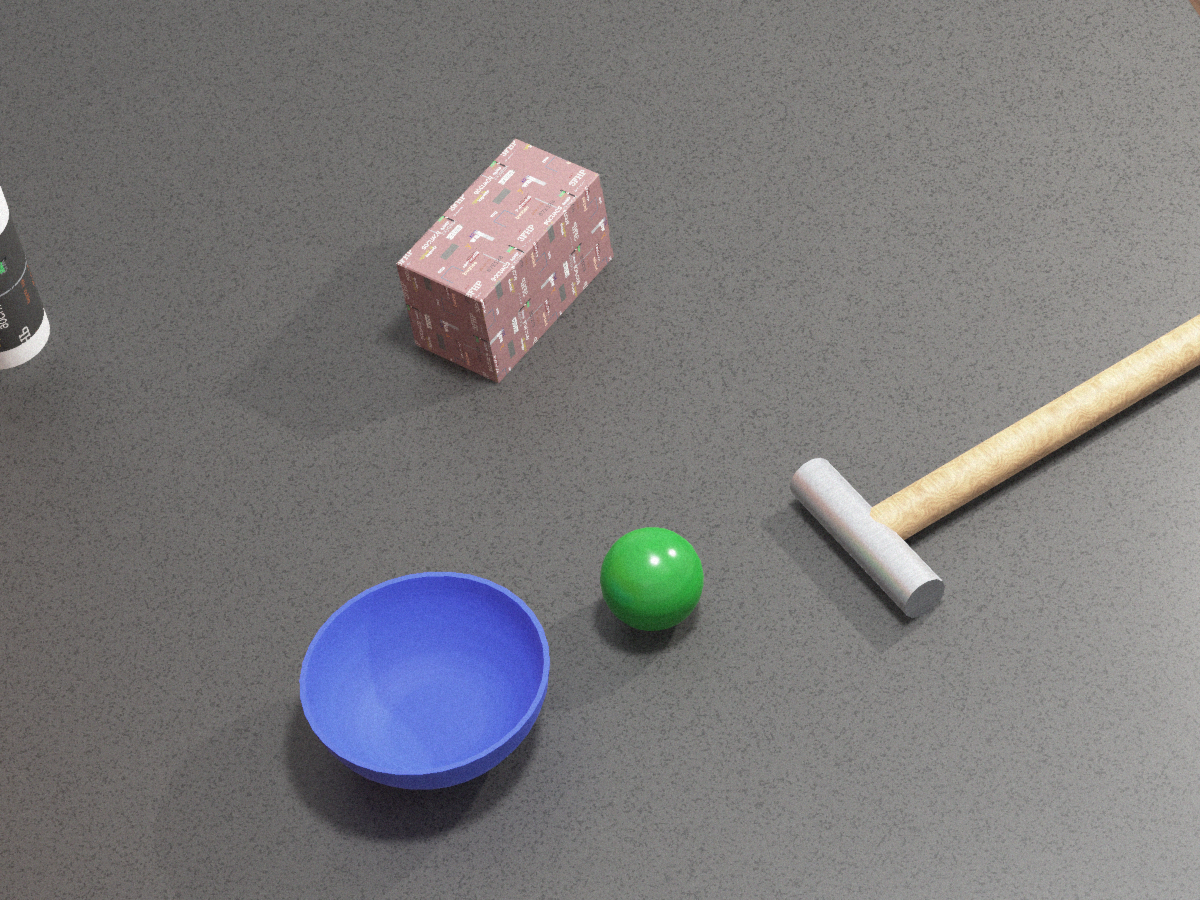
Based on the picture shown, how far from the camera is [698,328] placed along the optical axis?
6.855 feet

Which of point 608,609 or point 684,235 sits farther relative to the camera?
point 684,235

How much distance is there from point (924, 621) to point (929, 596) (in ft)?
0.049

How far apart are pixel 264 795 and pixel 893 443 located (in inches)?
16.18

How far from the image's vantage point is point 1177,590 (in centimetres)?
192.1

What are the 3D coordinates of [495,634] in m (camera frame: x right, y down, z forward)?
(-0.057, 0.101, 1.930)

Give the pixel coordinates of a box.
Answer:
(506, 260)

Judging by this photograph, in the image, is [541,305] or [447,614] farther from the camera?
[541,305]

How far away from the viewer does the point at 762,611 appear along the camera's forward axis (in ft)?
6.387

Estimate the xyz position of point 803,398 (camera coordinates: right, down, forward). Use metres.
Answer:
(0.118, -0.030, 2.044)

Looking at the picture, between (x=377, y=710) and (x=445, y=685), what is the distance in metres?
0.040

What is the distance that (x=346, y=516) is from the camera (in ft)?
6.654

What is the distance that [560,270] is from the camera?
2.088 m

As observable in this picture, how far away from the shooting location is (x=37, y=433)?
210.0cm

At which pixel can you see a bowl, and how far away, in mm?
(426, 679), 1939 mm

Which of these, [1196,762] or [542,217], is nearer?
[1196,762]

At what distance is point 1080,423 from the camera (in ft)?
6.504

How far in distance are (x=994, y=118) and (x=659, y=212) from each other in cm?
21.5

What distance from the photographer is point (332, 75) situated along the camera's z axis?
7.452 ft
